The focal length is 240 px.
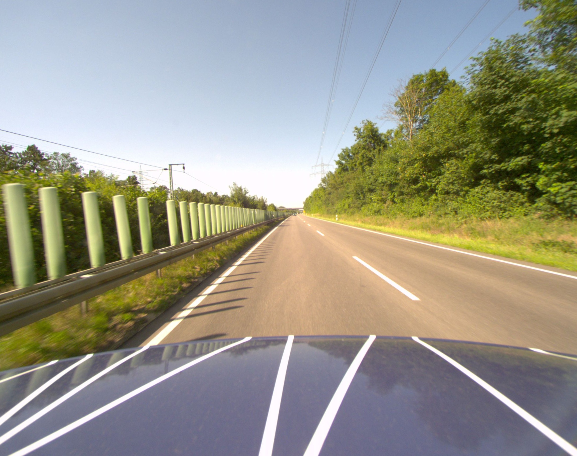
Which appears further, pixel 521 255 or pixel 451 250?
pixel 451 250

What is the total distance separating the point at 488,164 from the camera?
1147cm

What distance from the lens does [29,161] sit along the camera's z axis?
39366 mm

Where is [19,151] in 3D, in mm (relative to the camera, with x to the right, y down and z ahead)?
(-43546, -12366, 39010)

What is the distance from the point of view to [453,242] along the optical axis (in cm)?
1044

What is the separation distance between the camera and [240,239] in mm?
14361

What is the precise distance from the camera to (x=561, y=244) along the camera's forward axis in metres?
7.63

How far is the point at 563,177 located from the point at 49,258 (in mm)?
14625

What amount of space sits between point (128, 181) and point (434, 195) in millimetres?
69900

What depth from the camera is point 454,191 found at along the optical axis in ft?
52.0

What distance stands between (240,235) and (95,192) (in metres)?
6.41

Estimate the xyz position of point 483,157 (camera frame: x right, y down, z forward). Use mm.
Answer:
(10917, -3977, 13164)

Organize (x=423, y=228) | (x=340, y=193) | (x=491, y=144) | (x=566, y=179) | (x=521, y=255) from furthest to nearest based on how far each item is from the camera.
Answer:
(x=340, y=193)
(x=423, y=228)
(x=491, y=144)
(x=566, y=179)
(x=521, y=255)

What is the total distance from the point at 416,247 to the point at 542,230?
15.1 feet

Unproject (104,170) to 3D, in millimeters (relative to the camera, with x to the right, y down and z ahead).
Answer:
(-36700, -11442, 47904)

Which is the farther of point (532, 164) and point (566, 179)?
point (532, 164)

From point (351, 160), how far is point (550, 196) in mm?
31707

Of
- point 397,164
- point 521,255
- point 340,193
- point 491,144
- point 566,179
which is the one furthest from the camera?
point 340,193

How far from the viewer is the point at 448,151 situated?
14554mm

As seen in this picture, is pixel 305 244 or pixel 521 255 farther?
pixel 305 244

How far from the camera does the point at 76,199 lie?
6771 mm

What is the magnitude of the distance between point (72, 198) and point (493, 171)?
1618cm

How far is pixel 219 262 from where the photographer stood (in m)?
8.14
